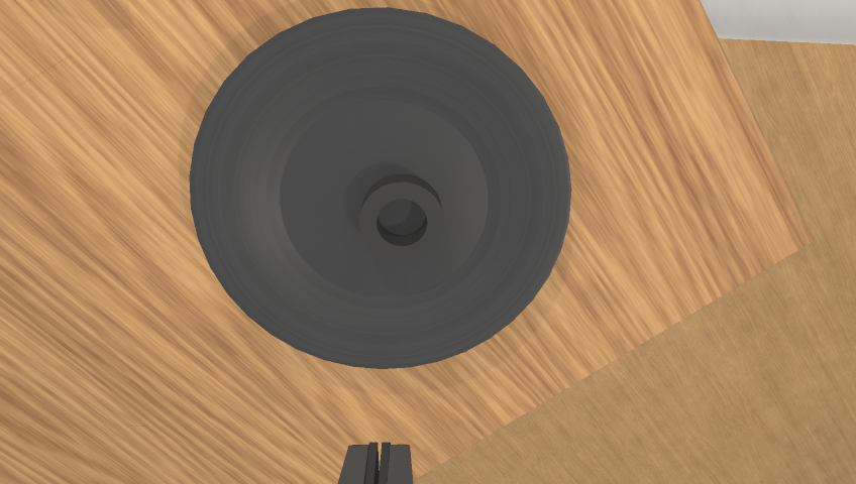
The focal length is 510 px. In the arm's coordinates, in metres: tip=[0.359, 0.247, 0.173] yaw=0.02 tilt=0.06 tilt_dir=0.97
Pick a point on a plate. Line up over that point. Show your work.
Plate: pixel (355, 132)
Spot straight below the gripper: (393, 198)
Gap right in the image: about -0.022 m
Gap up in the image: about 0.036 m
Image right, in the arm's axes = (cos(yaw), sin(yaw)) = (cos(0.02), sin(0.02)) = (1.000, 0.020)
Image up, in the arm's axes = (-sin(yaw), cos(yaw)) = (-0.020, 1.000)
Move = gap right * image right + gap up * image up = -0.022 * (1.000, 0.020) + 0.036 * (-0.020, 1.000) = (-0.023, 0.036) m
New position = tip + move = (0.359, 0.247) + (-0.023, 0.036) = (0.336, 0.283) m
Length of the move = sqrt((-0.023)^2 + 0.036^2) = 0.043 m
Already lined up (within 0.02 m)? 0.043 >= 0.02, so no
